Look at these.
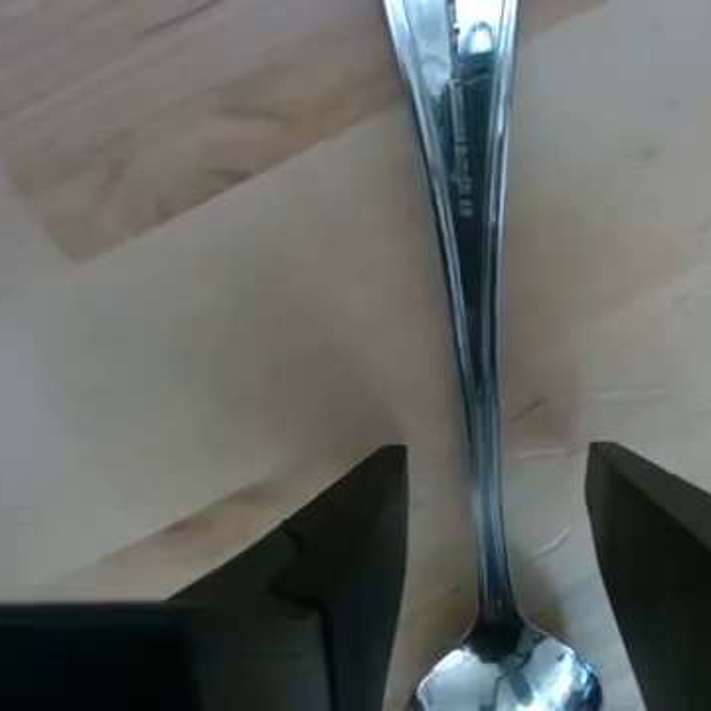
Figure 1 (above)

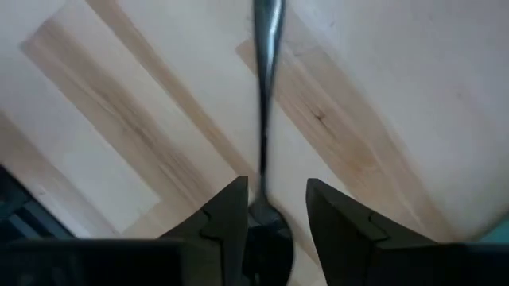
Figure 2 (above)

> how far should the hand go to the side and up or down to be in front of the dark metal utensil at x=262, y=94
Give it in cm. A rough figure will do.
Left: 1 cm, up: 3 cm.
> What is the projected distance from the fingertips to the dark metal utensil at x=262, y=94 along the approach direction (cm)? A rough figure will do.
5 cm.
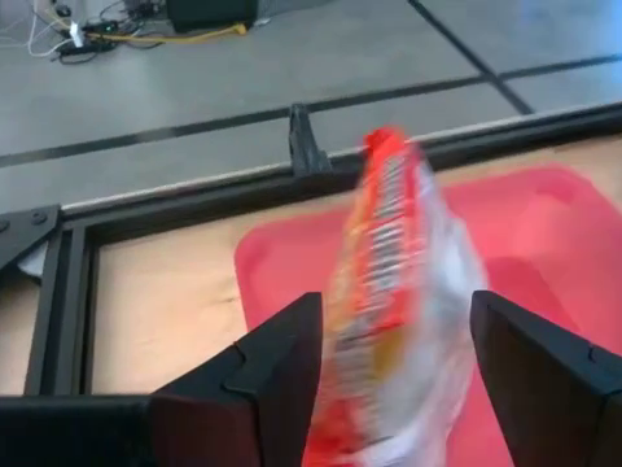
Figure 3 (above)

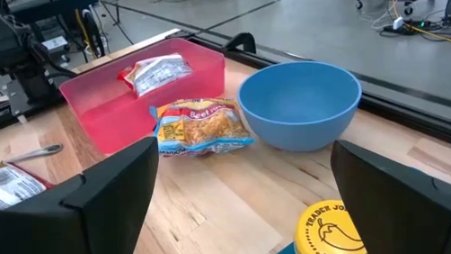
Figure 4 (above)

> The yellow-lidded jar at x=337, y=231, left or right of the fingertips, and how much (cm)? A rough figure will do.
Right: 6 cm.
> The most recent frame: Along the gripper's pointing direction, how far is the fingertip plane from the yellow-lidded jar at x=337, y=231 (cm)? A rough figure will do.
3 cm.
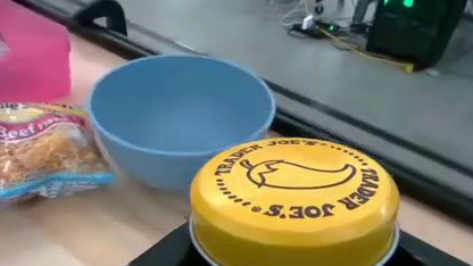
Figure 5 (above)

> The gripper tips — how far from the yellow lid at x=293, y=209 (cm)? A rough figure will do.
4 cm.
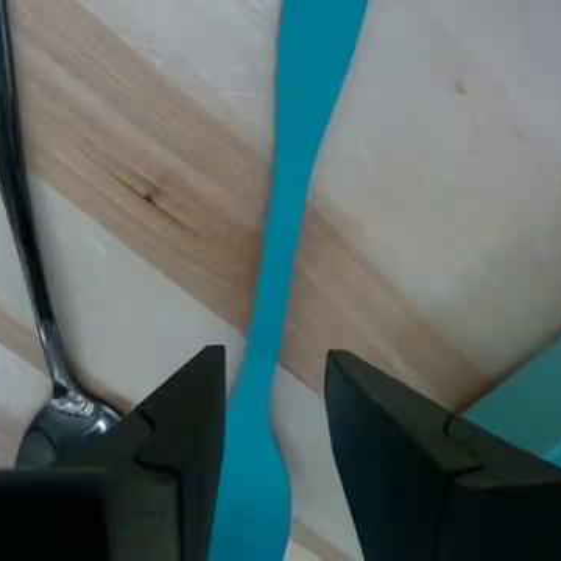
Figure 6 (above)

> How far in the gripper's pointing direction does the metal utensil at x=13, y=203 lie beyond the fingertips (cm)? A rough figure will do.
3 cm.
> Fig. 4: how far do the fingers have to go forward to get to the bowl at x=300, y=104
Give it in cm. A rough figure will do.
31 cm.
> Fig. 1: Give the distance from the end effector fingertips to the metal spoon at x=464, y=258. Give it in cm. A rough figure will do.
4 cm.
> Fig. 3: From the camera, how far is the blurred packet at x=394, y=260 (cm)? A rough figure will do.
13 cm.
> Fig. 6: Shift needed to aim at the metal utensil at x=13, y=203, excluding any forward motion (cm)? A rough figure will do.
Left: 6 cm, up: 3 cm.
